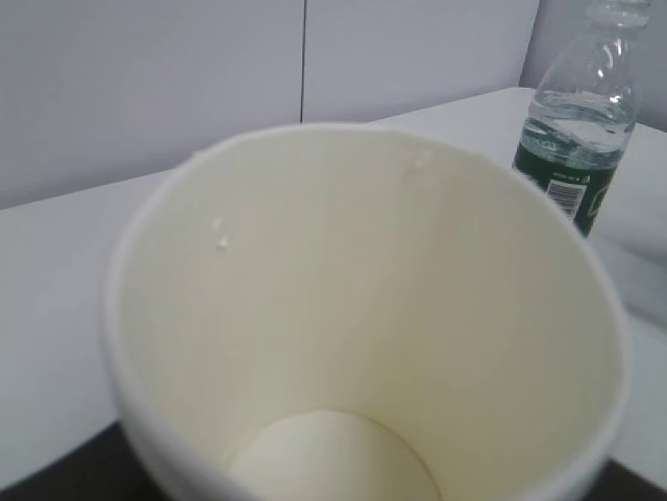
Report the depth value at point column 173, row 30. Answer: It's about 36 centimeters away.
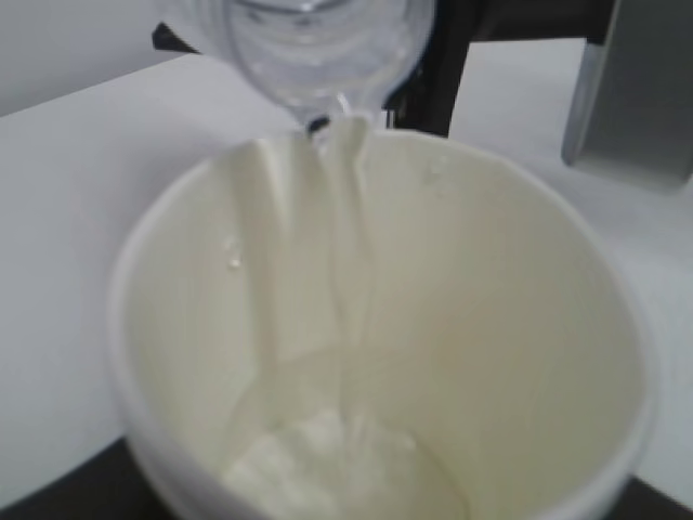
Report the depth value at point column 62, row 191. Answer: It's about 28 centimeters away.
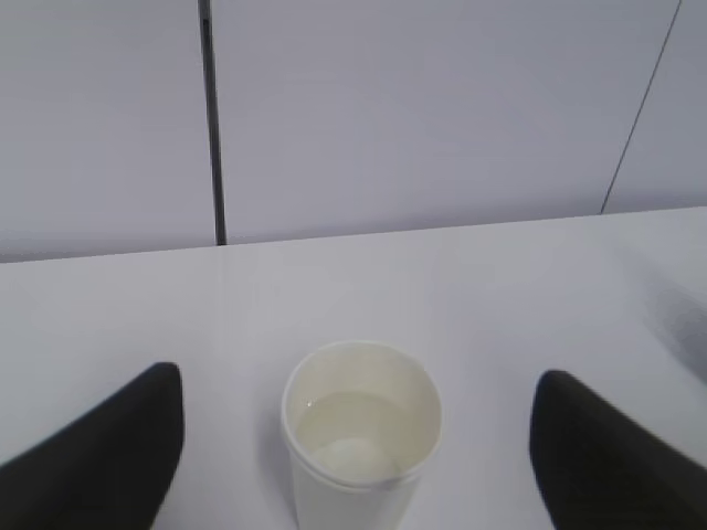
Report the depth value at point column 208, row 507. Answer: It's about 26 centimeters away.
